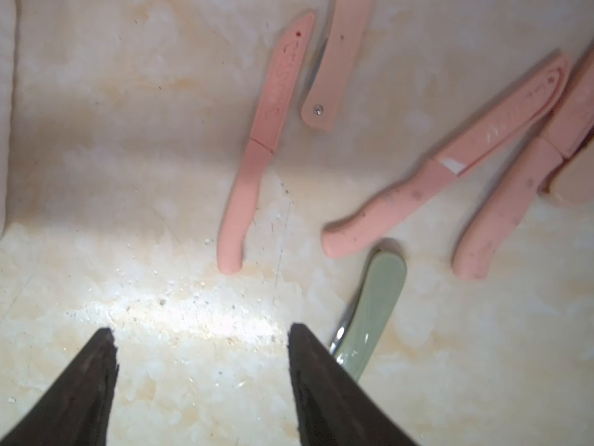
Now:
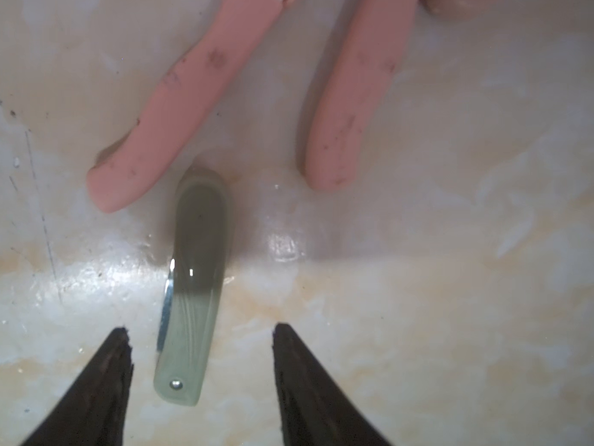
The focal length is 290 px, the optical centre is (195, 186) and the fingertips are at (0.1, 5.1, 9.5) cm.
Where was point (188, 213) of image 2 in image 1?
[377, 271]
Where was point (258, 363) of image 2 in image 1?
[392, 386]
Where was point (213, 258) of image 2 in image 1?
[383, 303]
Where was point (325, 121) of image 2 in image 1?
[473, 241]
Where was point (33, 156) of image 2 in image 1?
[289, 216]
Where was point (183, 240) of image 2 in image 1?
[367, 287]
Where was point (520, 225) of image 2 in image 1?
out of view
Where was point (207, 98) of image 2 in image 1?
[405, 212]
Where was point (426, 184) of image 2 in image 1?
[532, 295]
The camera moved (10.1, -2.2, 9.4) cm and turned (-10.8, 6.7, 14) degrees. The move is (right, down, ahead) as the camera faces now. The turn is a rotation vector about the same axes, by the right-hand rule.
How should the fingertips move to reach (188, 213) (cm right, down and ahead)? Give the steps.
In image 1: (377, 271)
Lens distortion: small
Without the rotation = (377, 271) rotated by (10.8, -6.7, -14) degrees = (337, 173)
Shift in x = 337 - 188 = 149 px
Pixels from centre = 337 - 195 = 142 px
Depth = (focal length * move right - pixels from centre * move ahead) / shift = (290 * 10.1 - 142 * 9.4) / 149 = (2929 - 1334.8) / 149 = 1594.2 / 149 = 10.7 cm
Right of the camera = (x - centre x) * depth / focal length = (188 - 195) * 10.7 / 290 = -0.3 cm
Down from the camera = (y - centre y) * depth / focal length = (213 - 186) * 10.7 / 290 = 1.0 cm
From the fingertips = (right, down, depth) - fingertips = (-0.3, 1.0, 10.7) - (0.1, 5.1, 9.5) = (-0.4, -4.1, 1.2) cm
If I closed now, would that point be between the fingertips? no
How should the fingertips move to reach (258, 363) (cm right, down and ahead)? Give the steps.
In image 1: (392, 386)
Lens distortion: small
Without the rotation = (392, 386) rotated by (10.8, -6.7, -14) degrees = (361, 264)
Shift in x = 361 - 258 = 103 px
Pixels from centre = 361 - 195 = 166 px
Depth = (focal length * move right - pixels from centre * move ahead) / shift = (290 * 10.1 - 166 * 9.4) / 103 = (2929 - 1560.4) / 103 = 1368.6 / 103 = 13.3 cm
Right of the camera ≈ 2.9 cm
Down from the camera ≈ 7.6 cm
From the fingertips = (right, down, depth) - fingertips = (2.9, 7.6, 13.3) - (0.1, 5.1, 9.5) = (2.8, 2.5, 3.8) cm
If I closed now, would that point be between the fingertips? no
